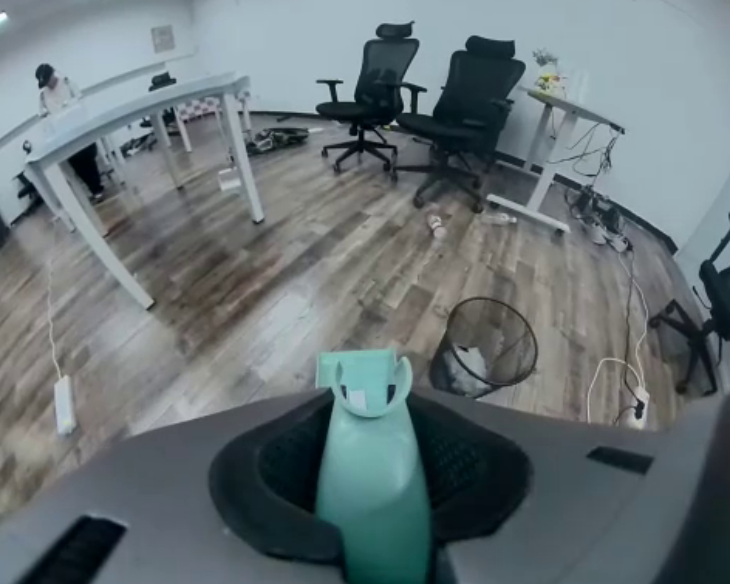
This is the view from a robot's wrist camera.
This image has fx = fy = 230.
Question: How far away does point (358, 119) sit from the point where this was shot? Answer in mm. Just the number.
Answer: 1391

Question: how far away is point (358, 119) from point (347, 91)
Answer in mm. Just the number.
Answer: 1747

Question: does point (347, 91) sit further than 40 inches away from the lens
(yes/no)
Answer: Yes

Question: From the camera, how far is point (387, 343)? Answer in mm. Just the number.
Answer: 805

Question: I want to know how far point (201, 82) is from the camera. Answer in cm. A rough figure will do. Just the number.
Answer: 57

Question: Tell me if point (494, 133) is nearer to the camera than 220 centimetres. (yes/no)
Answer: Yes

